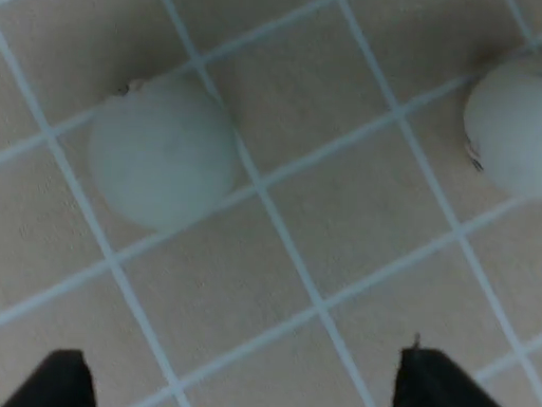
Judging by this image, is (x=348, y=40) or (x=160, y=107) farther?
(x=348, y=40)

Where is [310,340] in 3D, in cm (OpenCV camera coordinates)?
(1.1, 4.0, 27.7)

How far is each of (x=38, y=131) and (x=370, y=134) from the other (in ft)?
0.316

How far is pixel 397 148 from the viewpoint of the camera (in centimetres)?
28.5

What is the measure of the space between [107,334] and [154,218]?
0.137ft

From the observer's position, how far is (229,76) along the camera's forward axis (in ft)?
0.903

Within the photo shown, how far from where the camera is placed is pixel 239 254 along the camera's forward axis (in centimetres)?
27.4

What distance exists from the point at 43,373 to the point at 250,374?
0.173 m

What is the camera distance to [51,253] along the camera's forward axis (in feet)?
0.862

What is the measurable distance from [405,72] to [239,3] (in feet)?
0.176

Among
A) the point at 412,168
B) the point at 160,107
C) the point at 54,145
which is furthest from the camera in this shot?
the point at 412,168

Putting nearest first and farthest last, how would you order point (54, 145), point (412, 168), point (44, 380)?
point (44, 380) < point (54, 145) < point (412, 168)

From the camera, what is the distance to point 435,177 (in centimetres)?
28.7

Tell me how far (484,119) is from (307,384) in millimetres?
90

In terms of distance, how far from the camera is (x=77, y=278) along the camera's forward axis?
0.264 metres

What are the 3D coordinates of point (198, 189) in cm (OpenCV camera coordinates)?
(-1.9, -0.4, 24.2)

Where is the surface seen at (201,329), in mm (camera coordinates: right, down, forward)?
(-20, 36, 270)

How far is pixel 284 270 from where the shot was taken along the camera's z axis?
10.87 inches

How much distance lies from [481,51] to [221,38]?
0.080 m

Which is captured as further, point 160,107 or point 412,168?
point 412,168

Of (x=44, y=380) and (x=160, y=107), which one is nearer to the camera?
(x=44, y=380)

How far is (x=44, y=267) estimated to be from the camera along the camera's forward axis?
0.860 ft

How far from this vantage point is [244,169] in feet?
0.902
